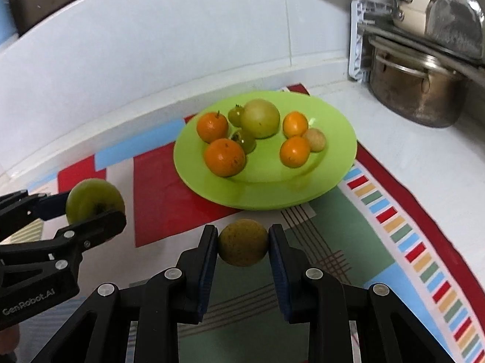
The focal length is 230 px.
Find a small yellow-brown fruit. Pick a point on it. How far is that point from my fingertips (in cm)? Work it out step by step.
Where the fingertips would meet: pixel (244, 231), depth ≈ 12.9 cm
Small yellow-brown fruit: pixel (243, 240), depth ≈ 10.8 cm
Ahead = object depth - fingertip depth = 10.8 - 12.9 = -2.1 cm
Right of the fingertips ≈ -0.1 cm
Down from the fingertips ≈ -0.1 cm
Distance = √(ahead² + right² + down²) = √((-2.1)² + (-0.1)² + (-0.1)²) = 2.1 cm
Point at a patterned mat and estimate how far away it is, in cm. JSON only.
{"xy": [402, 240], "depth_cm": 16.4}
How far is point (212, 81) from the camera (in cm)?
33.4
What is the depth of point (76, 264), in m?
0.09
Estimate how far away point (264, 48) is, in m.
0.33
